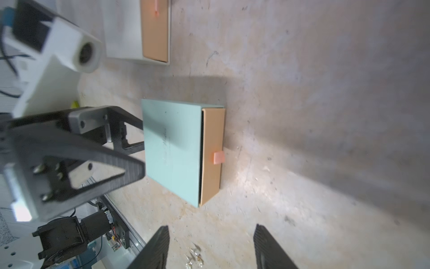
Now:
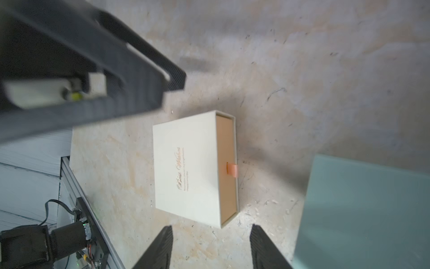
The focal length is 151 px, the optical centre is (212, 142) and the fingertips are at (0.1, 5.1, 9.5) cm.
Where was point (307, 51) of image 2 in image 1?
[225, 11]
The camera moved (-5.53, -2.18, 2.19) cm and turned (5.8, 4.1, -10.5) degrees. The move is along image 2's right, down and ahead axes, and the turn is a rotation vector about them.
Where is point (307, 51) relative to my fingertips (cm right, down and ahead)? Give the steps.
Match in image 1: (225, 11)
Lens distortion: small
Corrected for the turn = (225, 11) rotated by (-5.8, -4.1, 10.5) degrees = (234, 40)
Shift in x = 234 - 307 = -73 px
Pixels from centre = 234 - 212 = 22 px
Depth = (focal length * move right - pixels from centre * move ahead) / shift = (151 * (-5.53) - 22 * 2.19) / (-73) = (-835.03 - 48.18) / (-73) = -883.21 / (-73) = 12.1 cm
Right of the camera ~ 7.6 cm
Down from the camera ~ -6.8 cm
Offset = (right, down, depth) - fingertips = (7.6, -6.8, 12.1) - (0.1, 5.1, 9.5) = (7.5, -11.9, 2.6) cm
Between the fingers? no
